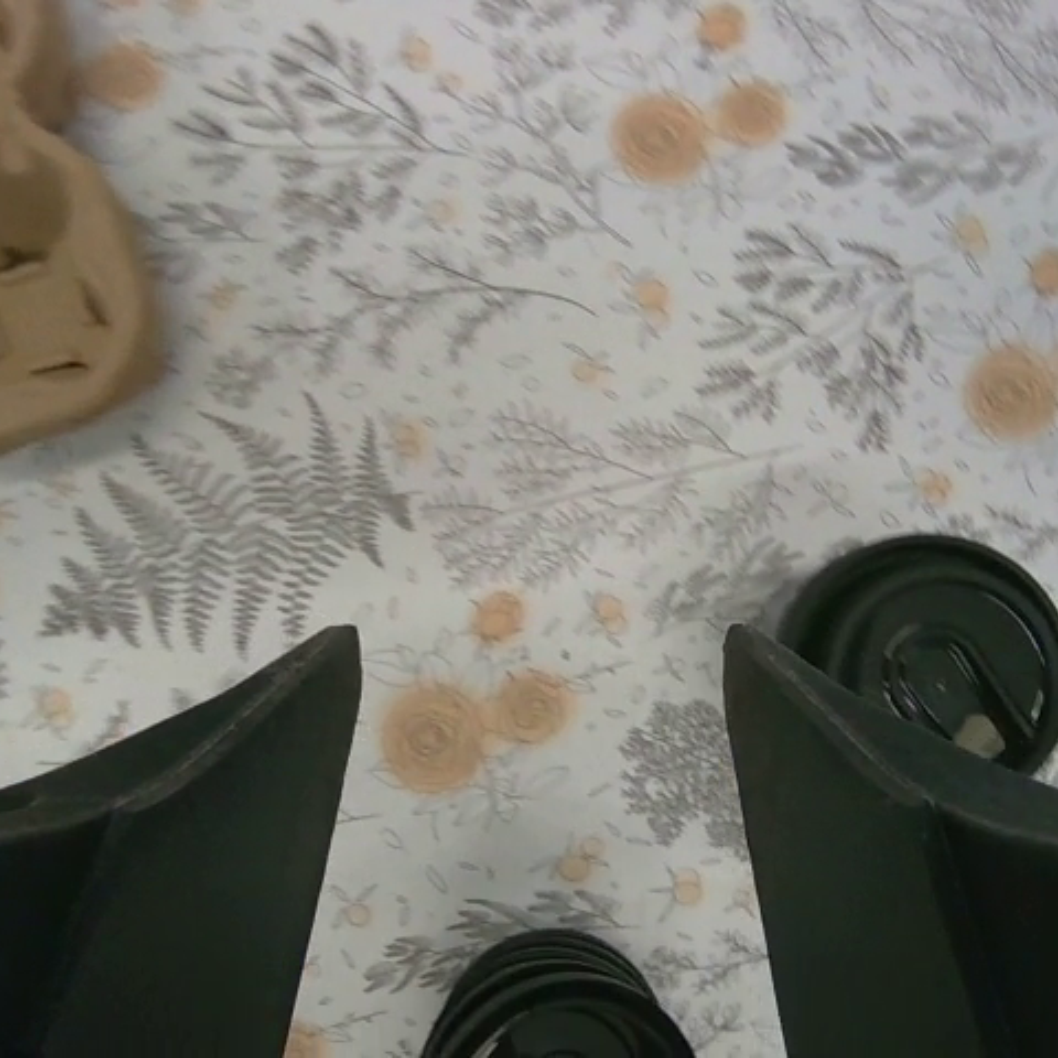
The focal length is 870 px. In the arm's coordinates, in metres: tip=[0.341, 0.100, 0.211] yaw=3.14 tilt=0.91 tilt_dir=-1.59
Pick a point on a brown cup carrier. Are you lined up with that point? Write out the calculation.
Brown cup carrier: pixel (1, 320)
Spot straight below the gripper: (537, 605)
Gap right in the image: about -0.206 m
Gap up in the image: about 0.111 m
Image right, in the arm's axes = (cos(yaw), sin(yaw)) = (cos(3.14), sin(3.14)) = (-1.000, 0.002)
Image up, in the arm's axes = (-sin(yaw), cos(yaw)) = (-0.002, -1.000)
Move = gap right * image right + gap up * image up = -0.206 * (-1.000, 0.002) + 0.111 * (-0.002, -1.000) = (0.206, -0.111) m
New position = tip + move = (0.341, 0.100) + (0.206, -0.111) = (0.547, -0.011) m
Distance to move = sqrt(0.206^2 + (-0.111)^2) = 0.234 m
Lined up (within 0.02 m)? 0.234 >= 0.02, so no
